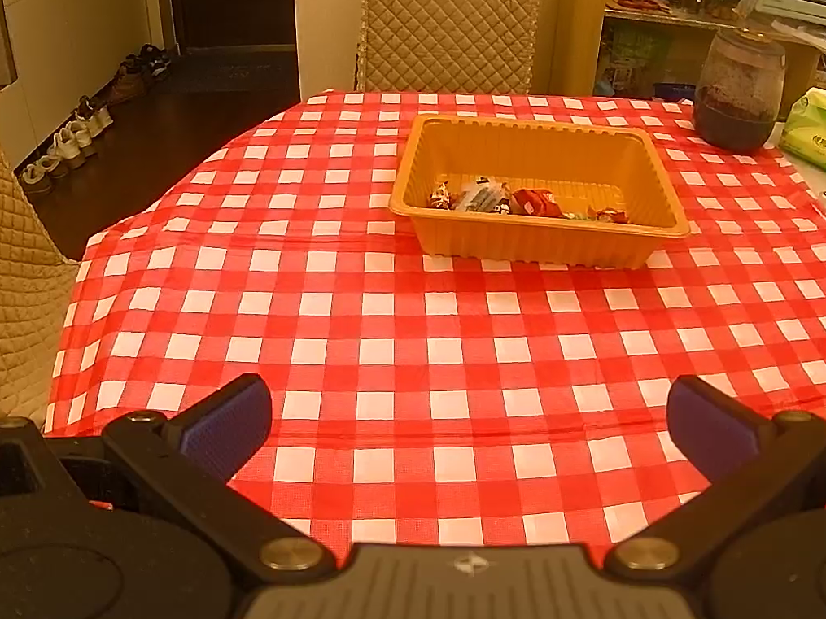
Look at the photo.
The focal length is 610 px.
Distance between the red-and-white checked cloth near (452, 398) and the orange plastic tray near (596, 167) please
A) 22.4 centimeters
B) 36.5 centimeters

B

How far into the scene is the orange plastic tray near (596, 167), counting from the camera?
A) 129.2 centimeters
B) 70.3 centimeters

B

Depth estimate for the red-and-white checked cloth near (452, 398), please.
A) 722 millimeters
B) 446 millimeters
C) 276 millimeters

B

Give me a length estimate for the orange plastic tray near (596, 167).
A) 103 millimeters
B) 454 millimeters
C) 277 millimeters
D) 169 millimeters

C

